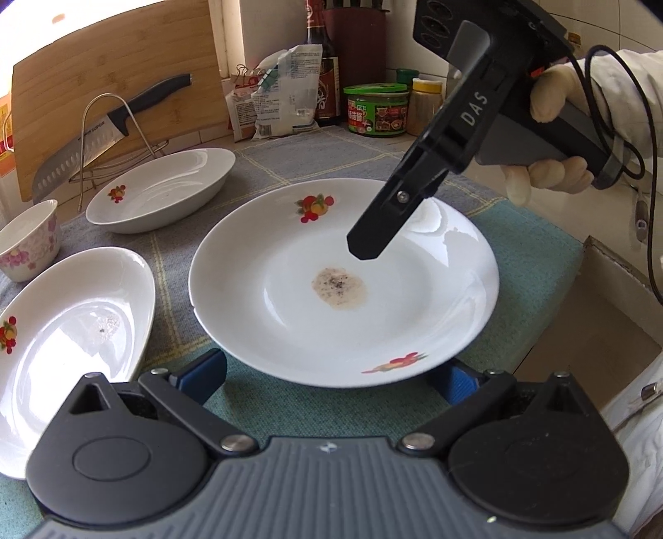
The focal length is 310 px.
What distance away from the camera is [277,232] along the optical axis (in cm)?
22.9

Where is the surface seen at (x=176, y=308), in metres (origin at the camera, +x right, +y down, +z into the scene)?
(-0.105, 0.021, 0.193)

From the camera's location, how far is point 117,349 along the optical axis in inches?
6.29

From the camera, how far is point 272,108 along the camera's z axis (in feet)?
1.426

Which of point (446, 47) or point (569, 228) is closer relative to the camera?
point (446, 47)

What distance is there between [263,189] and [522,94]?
0.260 metres

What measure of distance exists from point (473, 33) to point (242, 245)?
8.09 inches

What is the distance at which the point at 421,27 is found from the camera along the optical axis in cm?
15.7

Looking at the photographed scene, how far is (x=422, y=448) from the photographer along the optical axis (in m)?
0.058

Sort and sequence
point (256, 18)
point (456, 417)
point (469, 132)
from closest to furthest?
point (456, 417)
point (469, 132)
point (256, 18)

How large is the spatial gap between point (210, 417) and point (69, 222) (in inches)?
16.43

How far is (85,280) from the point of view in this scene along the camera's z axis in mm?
190

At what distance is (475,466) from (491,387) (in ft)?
0.124

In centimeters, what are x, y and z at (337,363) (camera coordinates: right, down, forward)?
(0.4, 4.2, 14.9)

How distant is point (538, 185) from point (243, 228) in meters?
0.207

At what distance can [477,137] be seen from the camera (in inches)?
4.03

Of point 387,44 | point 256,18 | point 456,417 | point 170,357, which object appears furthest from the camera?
point 387,44

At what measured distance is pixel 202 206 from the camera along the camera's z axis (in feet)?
0.971

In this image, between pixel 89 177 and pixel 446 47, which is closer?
pixel 446 47

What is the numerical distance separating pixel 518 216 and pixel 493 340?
0.168 m

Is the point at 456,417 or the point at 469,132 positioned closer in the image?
the point at 456,417

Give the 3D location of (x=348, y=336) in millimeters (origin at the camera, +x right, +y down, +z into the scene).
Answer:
(10, 31, 167)

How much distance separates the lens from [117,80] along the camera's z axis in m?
0.298
